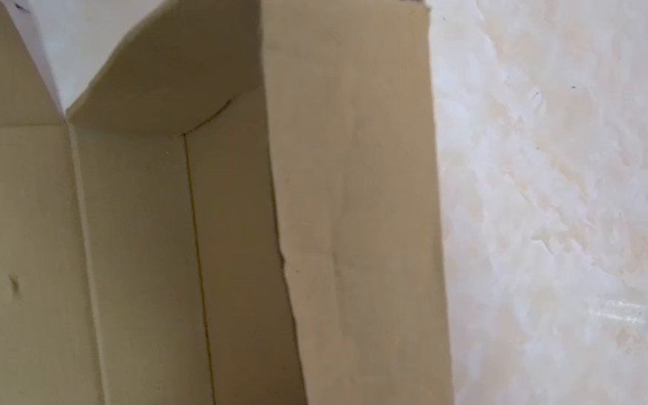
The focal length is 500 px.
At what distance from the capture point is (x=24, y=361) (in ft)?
0.64

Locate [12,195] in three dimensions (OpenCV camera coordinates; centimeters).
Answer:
(-12.5, -0.2, 19.9)

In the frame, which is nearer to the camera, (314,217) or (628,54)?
(314,217)

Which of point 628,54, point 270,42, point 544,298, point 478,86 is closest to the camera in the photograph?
point 270,42

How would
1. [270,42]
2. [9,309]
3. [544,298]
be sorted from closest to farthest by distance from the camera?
[270,42] < [9,309] < [544,298]

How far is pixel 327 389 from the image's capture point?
0.305ft

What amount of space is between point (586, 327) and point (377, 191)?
382 mm

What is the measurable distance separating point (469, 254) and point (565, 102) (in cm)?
15.4

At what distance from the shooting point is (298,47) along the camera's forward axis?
0.303 feet

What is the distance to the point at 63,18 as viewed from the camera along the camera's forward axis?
21.7 cm

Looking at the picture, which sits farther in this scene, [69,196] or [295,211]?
[69,196]

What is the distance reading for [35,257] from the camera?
20.1 cm

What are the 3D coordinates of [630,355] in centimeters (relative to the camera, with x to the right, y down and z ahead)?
(27.8, 13.1, 44.3)

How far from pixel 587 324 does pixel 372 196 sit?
385 mm

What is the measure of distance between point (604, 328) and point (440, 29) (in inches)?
11.04

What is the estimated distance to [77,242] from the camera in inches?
8.23

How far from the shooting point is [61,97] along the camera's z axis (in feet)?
0.70

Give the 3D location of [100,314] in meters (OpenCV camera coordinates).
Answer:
(-0.096, 0.046, 0.211)

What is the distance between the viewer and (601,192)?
423 millimetres

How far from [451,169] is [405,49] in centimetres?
23.3

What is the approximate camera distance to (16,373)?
19.4 centimetres

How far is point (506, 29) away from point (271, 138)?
32.9 centimetres
